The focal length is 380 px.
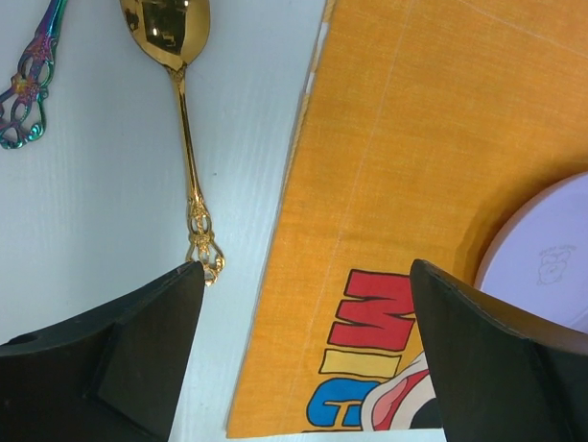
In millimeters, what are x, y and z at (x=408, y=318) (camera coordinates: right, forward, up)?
(98, 318, -84)

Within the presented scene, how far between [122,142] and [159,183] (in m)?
0.03

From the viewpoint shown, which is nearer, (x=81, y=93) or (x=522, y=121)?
(x=81, y=93)

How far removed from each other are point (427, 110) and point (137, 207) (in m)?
0.20

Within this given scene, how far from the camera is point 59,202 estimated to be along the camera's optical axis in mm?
223

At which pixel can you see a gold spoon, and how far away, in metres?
(186, 136), 0.224 metres

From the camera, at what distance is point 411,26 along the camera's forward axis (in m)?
0.23

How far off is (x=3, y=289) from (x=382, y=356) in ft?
0.94

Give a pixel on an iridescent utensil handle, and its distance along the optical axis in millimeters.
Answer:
[30,83], 196 millimeters

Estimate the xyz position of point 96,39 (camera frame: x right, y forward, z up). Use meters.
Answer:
(-0.103, 0.197, 0.095)

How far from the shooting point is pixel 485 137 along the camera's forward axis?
269 millimetres

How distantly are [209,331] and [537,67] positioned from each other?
0.30 metres

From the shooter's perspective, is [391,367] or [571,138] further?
[391,367]

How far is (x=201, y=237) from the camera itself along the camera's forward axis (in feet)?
0.82

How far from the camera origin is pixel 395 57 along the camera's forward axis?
0.23 m

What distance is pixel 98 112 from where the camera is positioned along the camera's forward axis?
210mm

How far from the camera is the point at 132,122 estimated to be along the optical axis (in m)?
0.22

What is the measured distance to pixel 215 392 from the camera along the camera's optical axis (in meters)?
0.30

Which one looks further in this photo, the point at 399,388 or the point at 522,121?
the point at 399,388
